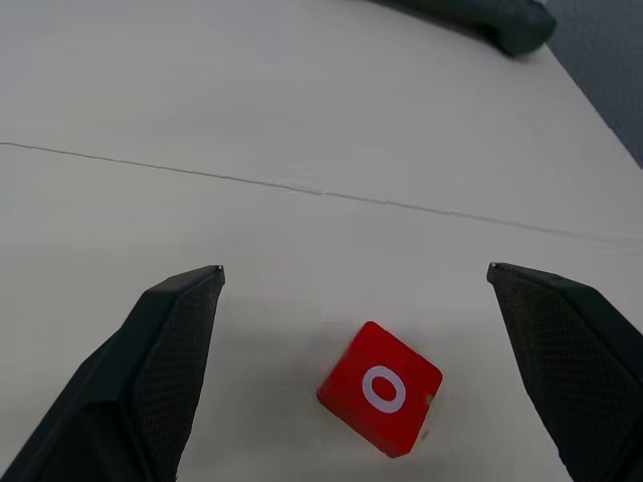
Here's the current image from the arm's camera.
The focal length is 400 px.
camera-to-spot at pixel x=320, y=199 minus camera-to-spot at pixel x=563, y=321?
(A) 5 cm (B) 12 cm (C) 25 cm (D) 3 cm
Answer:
(B)
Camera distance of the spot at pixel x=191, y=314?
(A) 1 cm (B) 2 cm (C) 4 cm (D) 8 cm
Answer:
(D)
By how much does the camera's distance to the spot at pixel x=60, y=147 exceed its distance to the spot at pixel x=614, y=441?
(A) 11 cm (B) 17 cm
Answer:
(A)
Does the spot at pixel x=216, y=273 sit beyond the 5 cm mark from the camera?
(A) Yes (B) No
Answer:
(A)
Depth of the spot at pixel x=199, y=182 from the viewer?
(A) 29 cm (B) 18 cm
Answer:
(B)
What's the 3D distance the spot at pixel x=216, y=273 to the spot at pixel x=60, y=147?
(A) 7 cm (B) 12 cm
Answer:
(B)
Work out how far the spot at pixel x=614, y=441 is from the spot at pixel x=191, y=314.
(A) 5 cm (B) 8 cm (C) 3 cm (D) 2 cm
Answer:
(B)
